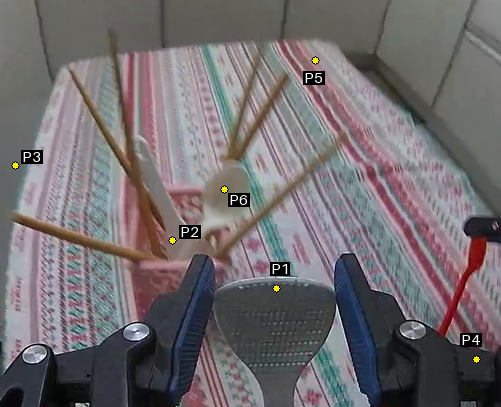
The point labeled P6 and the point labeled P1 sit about 14.5 cm from each other.
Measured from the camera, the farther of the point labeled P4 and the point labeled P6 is the point labeled P6.
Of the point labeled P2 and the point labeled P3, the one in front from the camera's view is the point labeled P2.
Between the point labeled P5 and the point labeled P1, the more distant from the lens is the point labeled P5.
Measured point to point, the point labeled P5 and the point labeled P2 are 54.6 cm apart.
